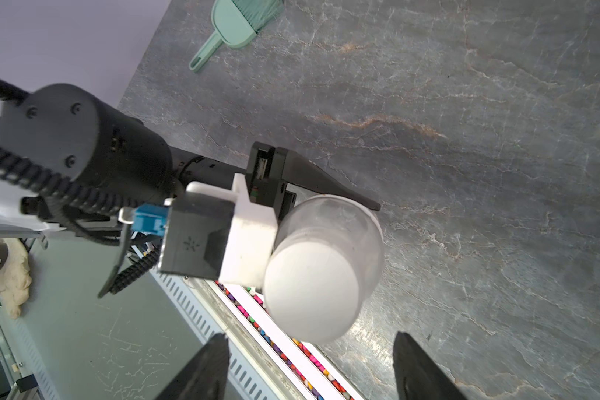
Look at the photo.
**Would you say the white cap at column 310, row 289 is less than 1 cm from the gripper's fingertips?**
No.

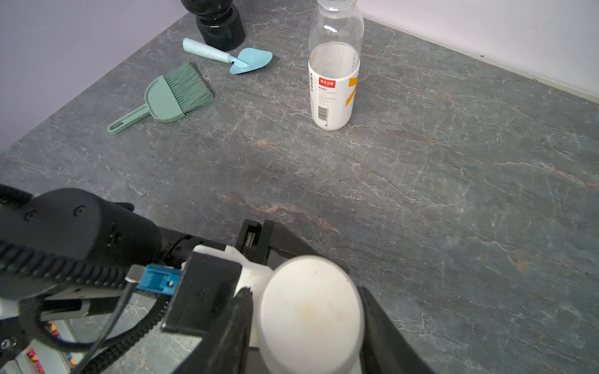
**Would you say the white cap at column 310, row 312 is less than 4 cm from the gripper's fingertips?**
Yes.

